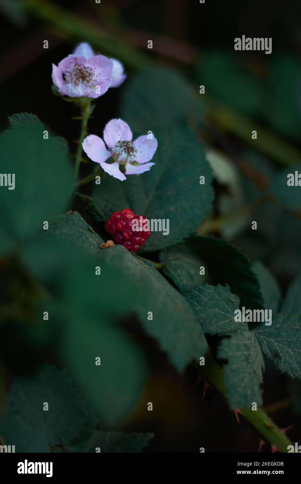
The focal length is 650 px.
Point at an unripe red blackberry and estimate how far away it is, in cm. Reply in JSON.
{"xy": [126, 229], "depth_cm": 24.4}
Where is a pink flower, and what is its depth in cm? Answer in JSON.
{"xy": [121, 150], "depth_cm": 24.8}
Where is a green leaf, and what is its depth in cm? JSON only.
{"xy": [101, 337], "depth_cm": 18.3}
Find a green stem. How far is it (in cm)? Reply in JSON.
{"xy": [248, 414], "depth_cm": 24.3}
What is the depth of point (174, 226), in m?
0.267
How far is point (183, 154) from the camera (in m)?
0.279
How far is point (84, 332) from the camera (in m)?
0.184
